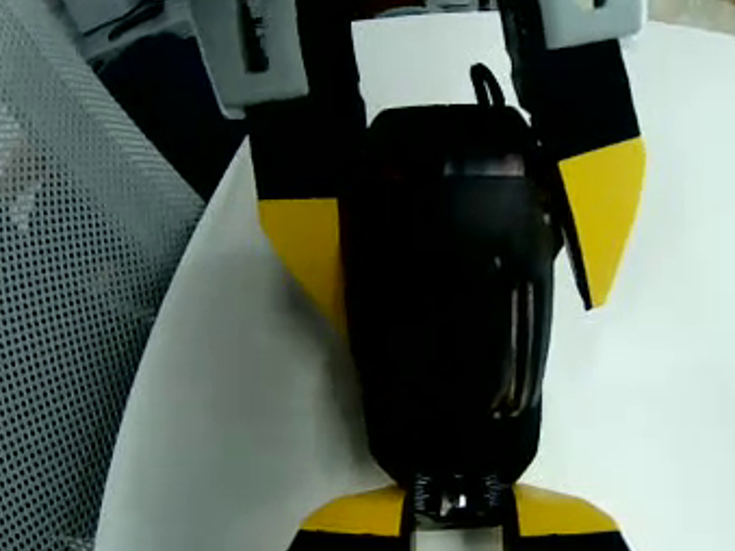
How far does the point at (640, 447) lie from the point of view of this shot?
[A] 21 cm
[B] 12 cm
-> B
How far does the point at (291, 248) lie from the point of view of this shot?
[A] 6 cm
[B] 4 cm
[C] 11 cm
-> C
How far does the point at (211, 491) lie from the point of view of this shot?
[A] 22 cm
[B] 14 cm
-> B
